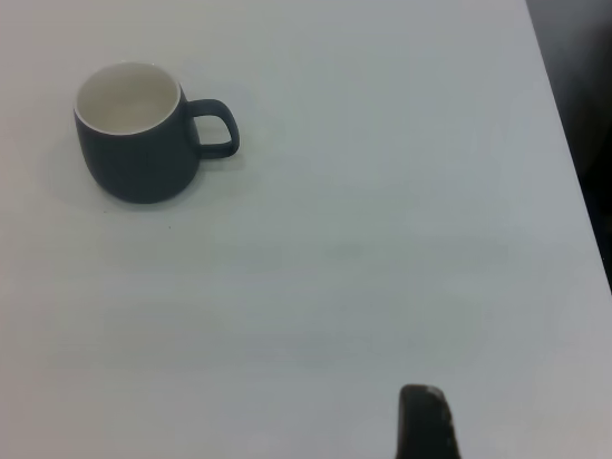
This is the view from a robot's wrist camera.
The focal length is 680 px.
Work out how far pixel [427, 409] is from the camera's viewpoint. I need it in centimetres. 11.6 cm
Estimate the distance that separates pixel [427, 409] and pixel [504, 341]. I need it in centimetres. 42.1 cm
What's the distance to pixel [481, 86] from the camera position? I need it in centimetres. 66.2 cm
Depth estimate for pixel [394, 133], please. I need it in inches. 24.7 in
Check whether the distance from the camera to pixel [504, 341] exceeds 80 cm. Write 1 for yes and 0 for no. 0
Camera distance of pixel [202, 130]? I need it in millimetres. 629 mm
